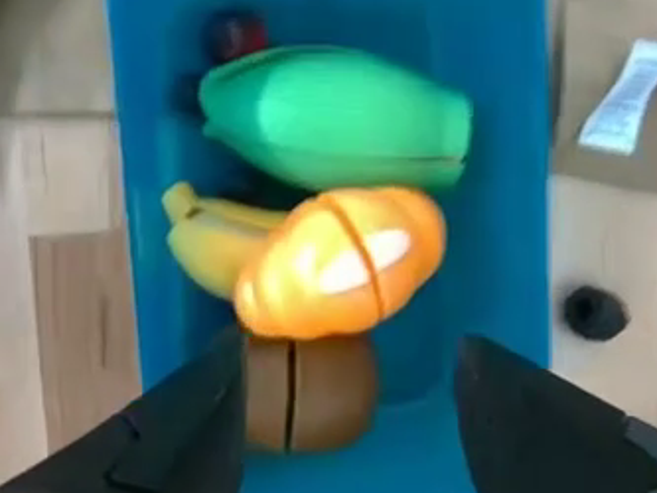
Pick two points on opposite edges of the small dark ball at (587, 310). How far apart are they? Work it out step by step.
True size ≈ 2.6 cm
Edges: (565, 299), (623, 329)
Size in pixels = √((623 − 565)² + (329 − 299)²) = 65 px
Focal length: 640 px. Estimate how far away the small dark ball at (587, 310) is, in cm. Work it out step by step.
Depth = focal length × true size / size in pixels = 640 × 2.6 / 65 = 25.6 cm
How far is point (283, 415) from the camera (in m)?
0.209
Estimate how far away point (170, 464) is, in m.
0.063
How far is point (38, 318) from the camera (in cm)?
24.0
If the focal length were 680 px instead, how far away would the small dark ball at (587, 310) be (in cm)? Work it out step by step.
Depth = focal length × true size / size in pixels = 680 × 2.6 / 65 = 27.2 cm
